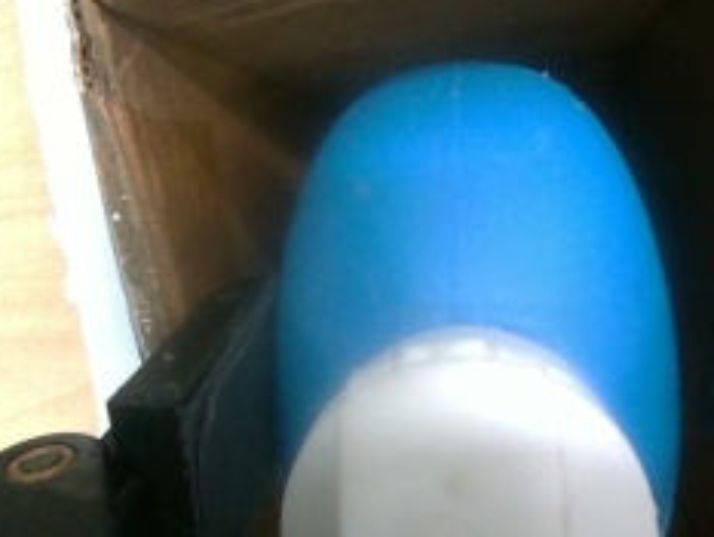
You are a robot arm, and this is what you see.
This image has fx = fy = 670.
If you measured from the camera, would the surface at <694, 136> or the surface at <13, 176> be closer?
Answer: the surface at <694, 136>
Find the depth of the surface at <173, 167>. A rough figure will do.
Answer: 0.10 m
Distance of the surface at <44, 105> from the lens? A rough figure will do.
Answer: 0.28 m
Of the surface at <145, 4> and the surface at <53, 293>, which sits deeper in the scene?
Answer: the surface at <53, 293>
Give the depth of the surface at <22, 256> relative to the camera. A rough figure will do.
Answer: 0.30 m
The surface at <22, 256> to the surface at <53, 293>, how far? A rough figure will do.
Answer: 0.02 m
Give an estimate of the distance between the surface at <694, 136> and the surface at <13, 176>. A rough figure will do.
Answer: 0.27 m
